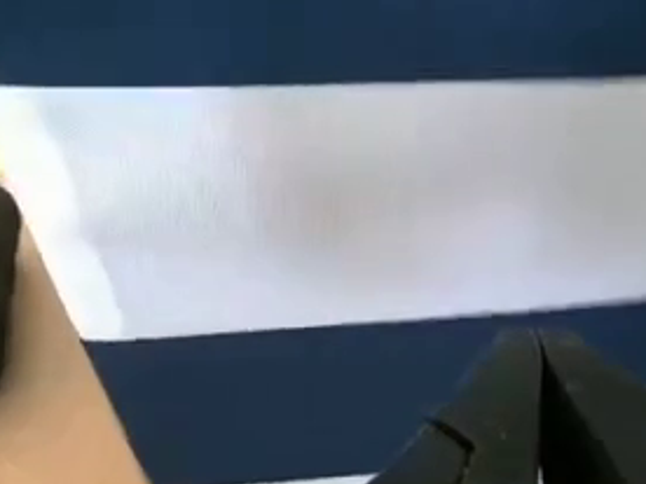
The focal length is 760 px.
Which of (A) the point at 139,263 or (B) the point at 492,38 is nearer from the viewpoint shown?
(B) the point at 492,38

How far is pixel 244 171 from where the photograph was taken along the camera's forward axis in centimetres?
14.9

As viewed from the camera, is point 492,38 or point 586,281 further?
point 586,281

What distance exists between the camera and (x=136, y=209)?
6.16 inches

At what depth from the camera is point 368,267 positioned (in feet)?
0.543

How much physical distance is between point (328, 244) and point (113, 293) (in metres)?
0.048

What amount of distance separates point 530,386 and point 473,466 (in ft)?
0.066

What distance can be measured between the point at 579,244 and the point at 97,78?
0.102 m

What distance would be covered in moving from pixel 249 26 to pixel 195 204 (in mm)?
40

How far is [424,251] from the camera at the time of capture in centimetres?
16.3

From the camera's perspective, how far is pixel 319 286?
0.555 ft

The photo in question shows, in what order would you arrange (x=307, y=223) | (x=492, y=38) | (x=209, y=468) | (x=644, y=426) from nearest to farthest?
(x=644, y=426)
(x=492, y=38)
(x=307, y=223)
(x=209, y=468)

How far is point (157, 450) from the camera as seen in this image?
0.209 m

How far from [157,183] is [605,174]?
0.292ft

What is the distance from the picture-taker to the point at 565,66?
13.4 cm

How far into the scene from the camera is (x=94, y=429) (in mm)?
295

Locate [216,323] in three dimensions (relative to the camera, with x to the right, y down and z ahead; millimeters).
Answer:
(-23, 18, 177)

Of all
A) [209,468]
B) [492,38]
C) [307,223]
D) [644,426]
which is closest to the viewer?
[644,426]

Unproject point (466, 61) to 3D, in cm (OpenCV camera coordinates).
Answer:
(2.6, -3.2, 13.3)

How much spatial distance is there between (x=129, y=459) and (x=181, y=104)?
0.588 feet

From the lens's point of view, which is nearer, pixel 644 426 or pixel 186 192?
pixel 644 426

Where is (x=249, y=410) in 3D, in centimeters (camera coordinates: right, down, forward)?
(-1.8, 4.2, 19.9)

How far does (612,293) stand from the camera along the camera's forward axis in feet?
0.573
